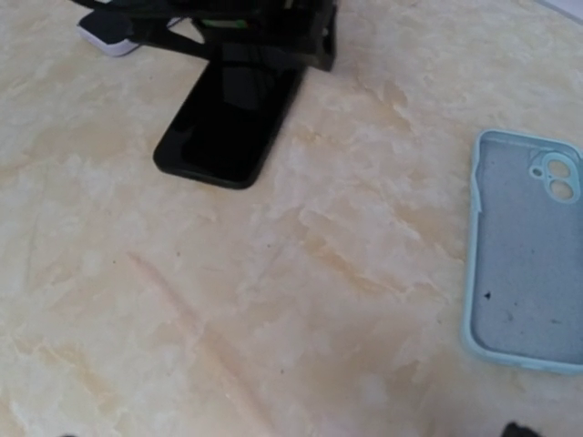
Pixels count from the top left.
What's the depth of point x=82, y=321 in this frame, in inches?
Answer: 9.6
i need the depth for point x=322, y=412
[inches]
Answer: 8.4
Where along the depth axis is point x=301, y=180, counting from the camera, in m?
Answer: 0.284
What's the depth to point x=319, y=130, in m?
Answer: 0.305
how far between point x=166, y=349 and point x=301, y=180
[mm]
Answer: 127
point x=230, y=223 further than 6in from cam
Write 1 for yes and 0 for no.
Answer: 1
